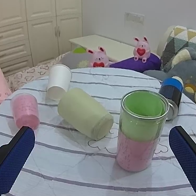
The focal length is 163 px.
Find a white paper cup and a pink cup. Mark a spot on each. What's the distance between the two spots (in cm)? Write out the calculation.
White paper cup: pixel (58, 82), depth: about 41.7 cm
Pink cup: pixel (25, 109), depth: about 31.4 cm
Offset in the image plane: about 7.6 cm
Depth offset = 41.7 - 31.4 = 10.3 cm
Straight-line distance = sqrt(offset in the image plane^2 + depth offset^2) = sqrt(7.6^2 + 10.3^2) = 12.8 cm
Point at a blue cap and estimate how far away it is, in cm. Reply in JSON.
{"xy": [170, 96], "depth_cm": 34.7}
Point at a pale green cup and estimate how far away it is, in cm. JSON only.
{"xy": [84, 113], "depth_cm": 30.6}
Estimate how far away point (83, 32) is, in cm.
225.0
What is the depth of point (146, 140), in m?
0.206
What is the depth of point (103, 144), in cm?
30.4
